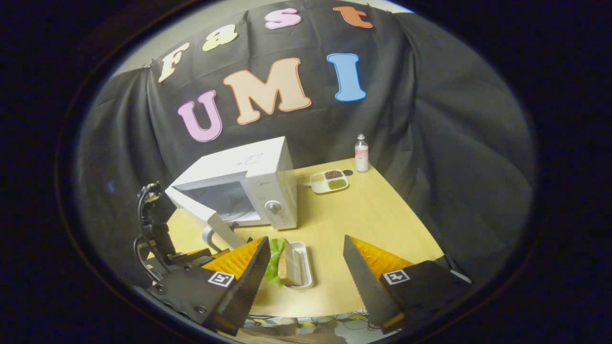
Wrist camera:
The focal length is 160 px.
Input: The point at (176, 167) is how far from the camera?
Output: approx. 72.5 cm
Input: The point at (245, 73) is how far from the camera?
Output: approx. 52.3 cm
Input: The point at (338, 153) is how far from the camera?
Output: approx. 81.6 cm
